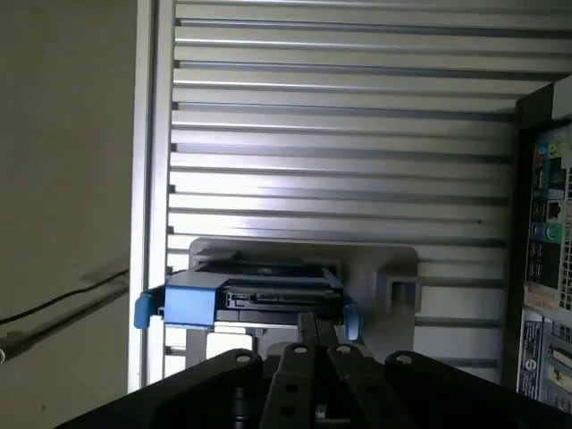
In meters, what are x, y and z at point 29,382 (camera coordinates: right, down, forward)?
(-0.845, 0.540, 1.157)

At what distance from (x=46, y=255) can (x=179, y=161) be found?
3.517 feet

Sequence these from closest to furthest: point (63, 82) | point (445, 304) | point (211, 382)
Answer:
point (211, 382), point (445, 304), point (63, 82)

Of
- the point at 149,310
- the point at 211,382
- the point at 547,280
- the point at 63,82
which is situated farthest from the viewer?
the point at 63,82

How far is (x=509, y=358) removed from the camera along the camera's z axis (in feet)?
1.07

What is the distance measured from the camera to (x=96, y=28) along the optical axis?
1.13 m

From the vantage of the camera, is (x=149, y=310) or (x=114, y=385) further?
(x=114, y=385)

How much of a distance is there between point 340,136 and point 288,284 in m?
0.18

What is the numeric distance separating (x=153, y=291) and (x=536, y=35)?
1.296ft

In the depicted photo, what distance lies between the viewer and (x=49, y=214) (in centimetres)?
114.7

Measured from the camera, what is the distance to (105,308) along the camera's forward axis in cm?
114.4

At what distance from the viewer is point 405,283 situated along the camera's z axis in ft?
1.05

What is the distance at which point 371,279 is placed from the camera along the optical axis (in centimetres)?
33.3

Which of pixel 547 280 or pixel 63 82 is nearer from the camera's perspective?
pixel 547 280

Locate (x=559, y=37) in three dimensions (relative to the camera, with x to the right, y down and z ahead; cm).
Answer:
(25.5, -16.9, 32.6)

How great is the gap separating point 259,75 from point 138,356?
29.4 centimetres

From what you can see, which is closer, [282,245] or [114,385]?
[282,245]

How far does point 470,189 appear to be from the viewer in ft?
1.09

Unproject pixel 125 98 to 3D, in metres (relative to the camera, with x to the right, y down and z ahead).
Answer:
(-0.515, -0.388, 1.130)

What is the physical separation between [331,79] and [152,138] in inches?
7.12

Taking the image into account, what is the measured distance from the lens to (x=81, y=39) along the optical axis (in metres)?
1.13

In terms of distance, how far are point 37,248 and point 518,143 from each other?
133.2cm

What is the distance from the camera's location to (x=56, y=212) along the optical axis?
1146mm
